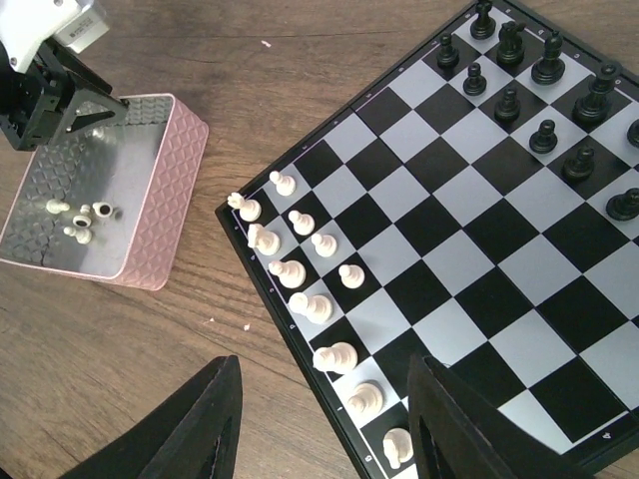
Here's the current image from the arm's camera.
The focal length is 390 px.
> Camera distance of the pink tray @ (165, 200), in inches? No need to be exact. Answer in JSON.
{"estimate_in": 13}
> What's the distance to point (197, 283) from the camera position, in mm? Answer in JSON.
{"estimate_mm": 334}
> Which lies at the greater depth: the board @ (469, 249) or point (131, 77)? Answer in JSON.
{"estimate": "point (131, 77)"}
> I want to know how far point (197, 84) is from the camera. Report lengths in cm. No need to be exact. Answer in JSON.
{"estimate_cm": 41}
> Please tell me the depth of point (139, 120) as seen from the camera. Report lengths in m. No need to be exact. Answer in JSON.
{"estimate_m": 0.41}
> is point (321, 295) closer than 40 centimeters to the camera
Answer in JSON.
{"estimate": true}
